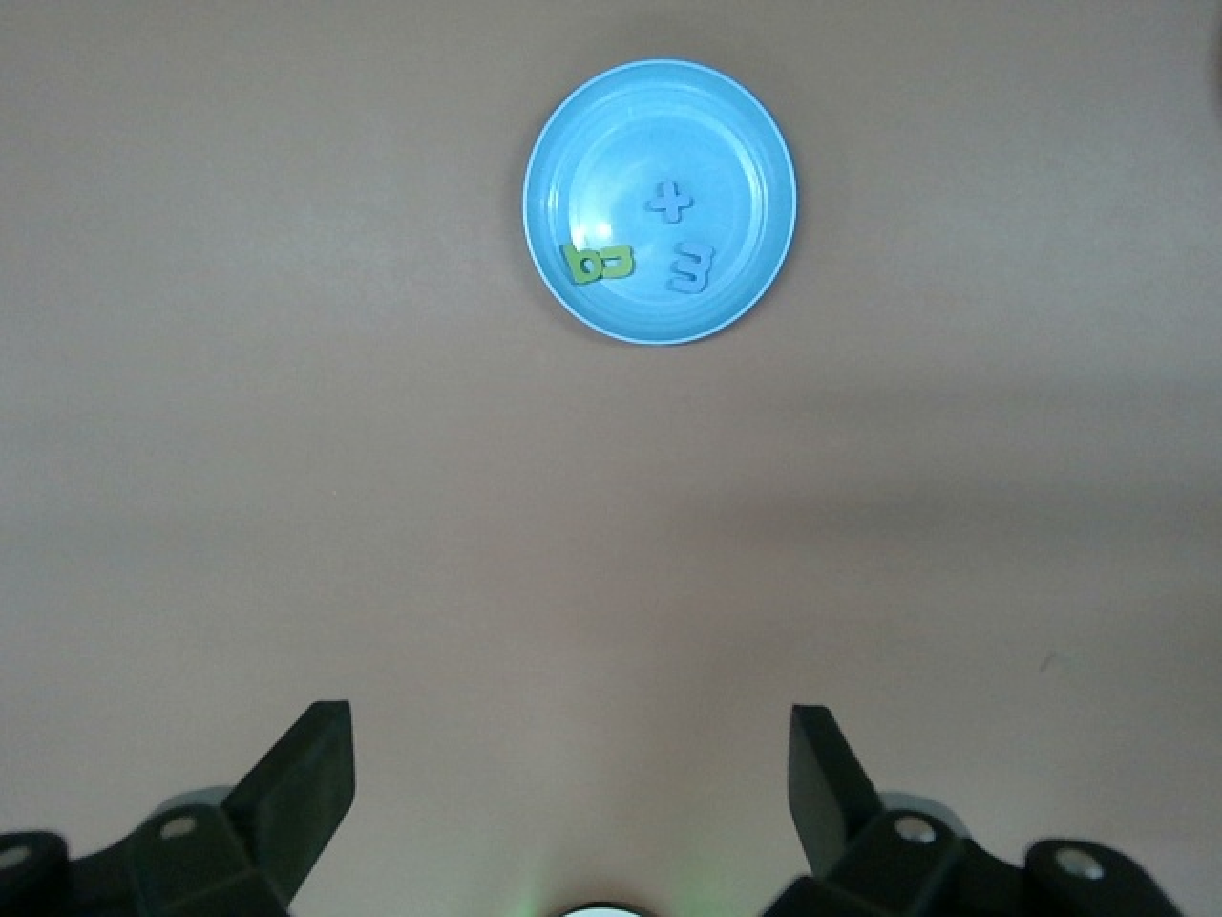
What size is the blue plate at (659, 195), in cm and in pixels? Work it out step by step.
True size ≈ 19.9 cm
Edges: (659, 60), (659, 342)
Size in the image = 342 - 60 = 282 px
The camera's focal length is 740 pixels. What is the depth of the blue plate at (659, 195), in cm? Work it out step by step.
Distance from the camera = focal length × true size / size in the image = 740 × 19.9 / 282 = 52.2 cm
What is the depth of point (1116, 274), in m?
0.560
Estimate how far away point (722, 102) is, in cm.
52.8
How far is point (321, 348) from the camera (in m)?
0.589
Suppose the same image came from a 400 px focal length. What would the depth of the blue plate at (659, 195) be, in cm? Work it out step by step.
Distance from the camera = focal length × true size / size in the image = 400 × 19.9 / 282 = 28.2 cm
